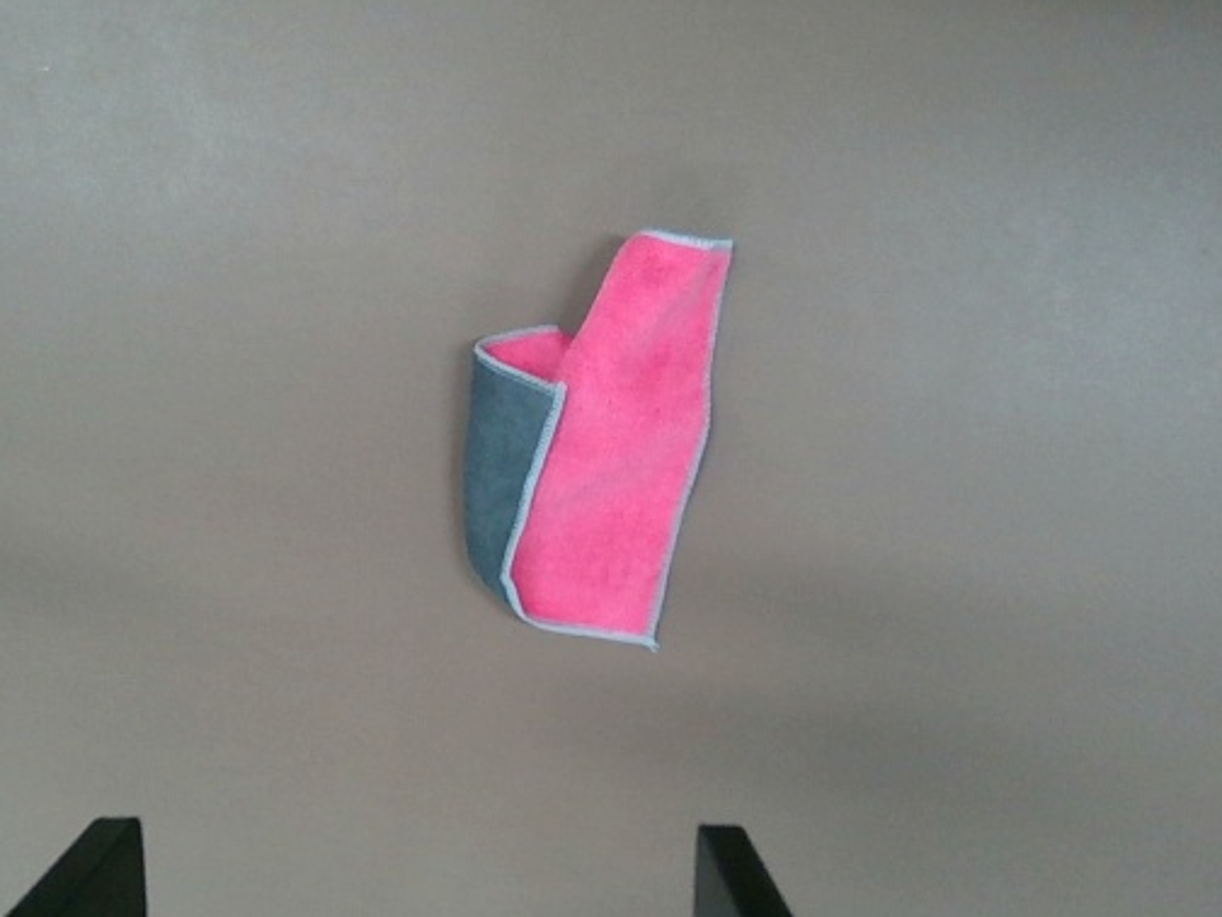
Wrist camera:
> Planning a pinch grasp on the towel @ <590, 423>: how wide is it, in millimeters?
That'd be about 132 mm.
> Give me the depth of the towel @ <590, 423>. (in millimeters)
I'd say 517 mm.
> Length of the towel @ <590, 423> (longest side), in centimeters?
I'd guess 21.0 cm.
